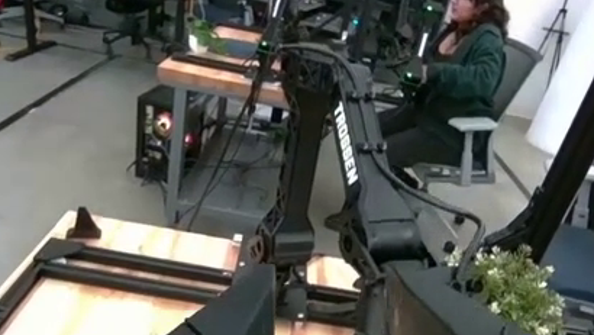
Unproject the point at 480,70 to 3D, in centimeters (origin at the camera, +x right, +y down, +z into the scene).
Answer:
(88.7, -46.6, 231.6)

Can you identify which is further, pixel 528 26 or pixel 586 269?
pixel 528 26

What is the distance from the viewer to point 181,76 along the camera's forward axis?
6.362ft

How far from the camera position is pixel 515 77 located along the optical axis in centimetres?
245.5

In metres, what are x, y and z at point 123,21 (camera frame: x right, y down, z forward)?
(-1.808, -1.519, 4.988)

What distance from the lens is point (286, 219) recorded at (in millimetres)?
684

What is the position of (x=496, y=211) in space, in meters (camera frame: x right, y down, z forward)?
(1.376, 0.304, 3.232)

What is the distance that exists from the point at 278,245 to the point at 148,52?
192.75 inches

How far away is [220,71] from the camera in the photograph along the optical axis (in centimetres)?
201.7

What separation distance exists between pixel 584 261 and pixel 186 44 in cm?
190.4

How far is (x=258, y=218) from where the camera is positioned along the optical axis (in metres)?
2.343

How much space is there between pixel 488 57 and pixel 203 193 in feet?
5.171

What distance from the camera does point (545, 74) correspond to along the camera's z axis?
4.723 metres

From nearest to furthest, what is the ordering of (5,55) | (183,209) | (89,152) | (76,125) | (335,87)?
(335,87)
(183,209)
(89,152)
(76,125)
(5,55)

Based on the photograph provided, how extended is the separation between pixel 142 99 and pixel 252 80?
0.938 meters

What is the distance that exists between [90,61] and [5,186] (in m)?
2.504

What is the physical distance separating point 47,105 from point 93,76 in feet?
2.639

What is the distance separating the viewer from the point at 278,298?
2.469ft

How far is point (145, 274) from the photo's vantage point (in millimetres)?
782

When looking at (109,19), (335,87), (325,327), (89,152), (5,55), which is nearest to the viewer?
(335,87)

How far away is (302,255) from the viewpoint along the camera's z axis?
732 millimetres

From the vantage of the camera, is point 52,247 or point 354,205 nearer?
point 354,205

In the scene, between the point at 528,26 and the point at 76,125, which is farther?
the point at 528,26
